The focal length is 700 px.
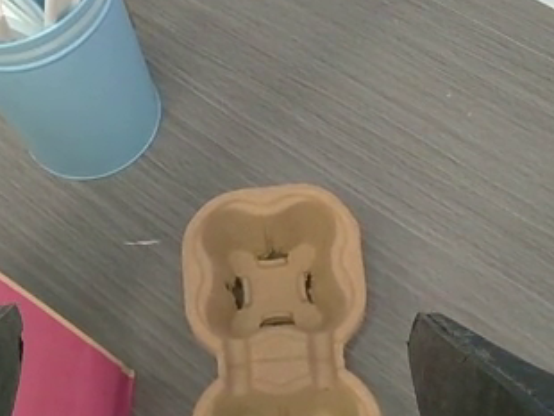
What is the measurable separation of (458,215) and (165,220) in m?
0.199

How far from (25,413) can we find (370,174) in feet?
0.973

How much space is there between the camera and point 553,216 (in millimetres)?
475

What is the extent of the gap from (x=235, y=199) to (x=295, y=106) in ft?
0.400

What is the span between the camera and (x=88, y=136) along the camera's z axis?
45.6cm

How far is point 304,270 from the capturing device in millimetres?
448

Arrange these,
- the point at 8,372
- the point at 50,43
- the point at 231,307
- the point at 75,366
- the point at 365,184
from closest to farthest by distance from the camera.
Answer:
the point at 8,372, the point at 75,366, the point at 50,43, the point at 231,307, the point at 365,184

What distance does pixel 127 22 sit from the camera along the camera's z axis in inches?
16.94

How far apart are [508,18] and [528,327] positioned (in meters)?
0.237

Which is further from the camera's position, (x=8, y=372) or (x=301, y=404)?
(x=301, y=404)

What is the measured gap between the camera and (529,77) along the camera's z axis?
1.707 feet

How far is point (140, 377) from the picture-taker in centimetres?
44.1

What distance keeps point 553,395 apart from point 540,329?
0.371 m

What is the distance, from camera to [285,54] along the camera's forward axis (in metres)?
0.538

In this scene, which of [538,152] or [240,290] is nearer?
[240,290]

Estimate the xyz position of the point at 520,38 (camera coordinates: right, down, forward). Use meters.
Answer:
(0.178, -0.124, 0.534)

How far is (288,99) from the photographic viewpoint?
521mm

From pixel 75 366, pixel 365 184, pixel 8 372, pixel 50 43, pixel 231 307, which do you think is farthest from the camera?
pixel 365 184

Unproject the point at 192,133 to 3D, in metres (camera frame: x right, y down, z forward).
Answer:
(-0.063, -0.055, 0.513)

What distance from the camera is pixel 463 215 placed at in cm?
47.8

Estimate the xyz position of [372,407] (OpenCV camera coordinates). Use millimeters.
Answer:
(51, 107, 373)

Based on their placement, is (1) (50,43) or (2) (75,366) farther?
(1) (50,43)

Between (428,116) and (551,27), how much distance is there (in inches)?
4.69
